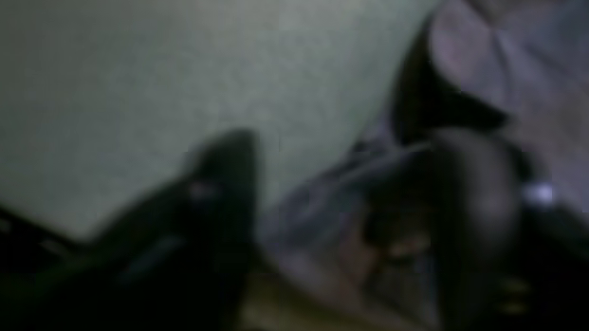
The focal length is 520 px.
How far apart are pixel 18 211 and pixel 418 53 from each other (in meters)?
0.105

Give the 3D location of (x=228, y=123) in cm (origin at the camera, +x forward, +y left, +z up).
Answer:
(13.2, 1.6, 1.0)

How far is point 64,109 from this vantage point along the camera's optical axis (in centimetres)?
12.9

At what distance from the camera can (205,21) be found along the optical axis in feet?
0.430

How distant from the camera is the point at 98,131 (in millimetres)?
130

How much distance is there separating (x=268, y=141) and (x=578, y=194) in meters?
0.080

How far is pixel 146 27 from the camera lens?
0.427 ft

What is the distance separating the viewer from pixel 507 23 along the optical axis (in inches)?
4.86

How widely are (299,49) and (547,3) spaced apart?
0.206 feet

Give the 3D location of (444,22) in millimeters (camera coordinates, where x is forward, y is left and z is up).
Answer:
(131, -39, 36)

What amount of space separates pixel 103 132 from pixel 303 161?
0.160 feet

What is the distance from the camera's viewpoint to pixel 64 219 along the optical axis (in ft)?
0.427

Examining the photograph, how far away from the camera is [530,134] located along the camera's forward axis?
0.404ft

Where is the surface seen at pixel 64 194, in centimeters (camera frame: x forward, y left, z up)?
(13.0, 5.4, -0.7)

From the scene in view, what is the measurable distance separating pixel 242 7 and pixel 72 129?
0.165 feet

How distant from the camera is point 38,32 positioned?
0.422ft

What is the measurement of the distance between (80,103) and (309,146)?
2.19 inches

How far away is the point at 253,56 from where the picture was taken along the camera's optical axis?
0.132 metres
